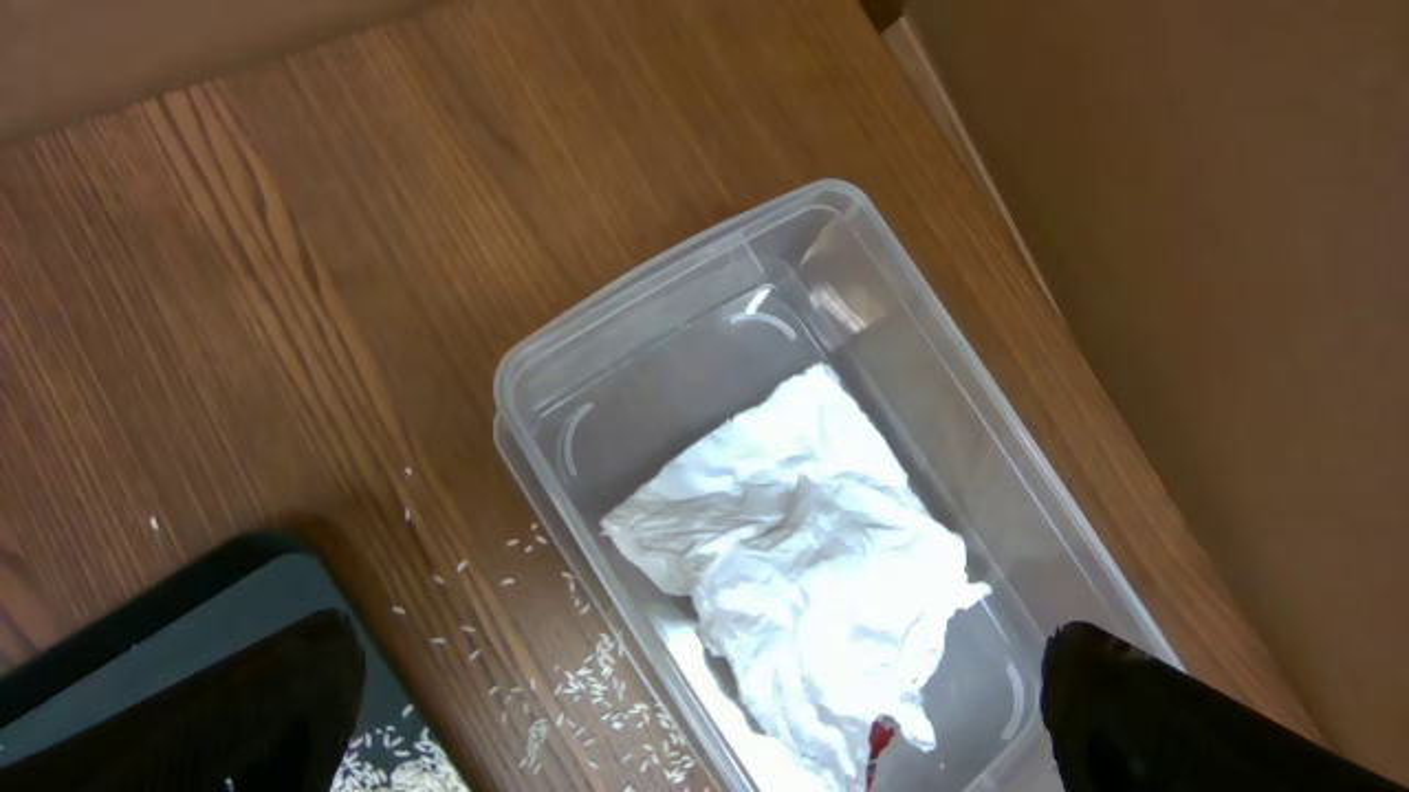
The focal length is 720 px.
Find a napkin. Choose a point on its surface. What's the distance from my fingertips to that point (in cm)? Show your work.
Where the fingertips would meet: pixel (701, 652), depth ~ 9.5 cm
Napkin: pixel (804, 548), depth ~ 33.4 cm
Ahead = object depth - fingertip depth = 33.4 - 9.5 = 23.9 cm
Right of the fingertips ~ 4.6 cm
Down from the fingertips ~ 3.6 cm
Total distance = sqrt(ahead**2 + right**2 + down**2) = sqrt(23.9**2 + 4.6**2 + 3.6**2) = 24.6 cm
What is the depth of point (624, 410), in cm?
37.7
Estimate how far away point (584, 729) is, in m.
0.344
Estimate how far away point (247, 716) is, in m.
0.072
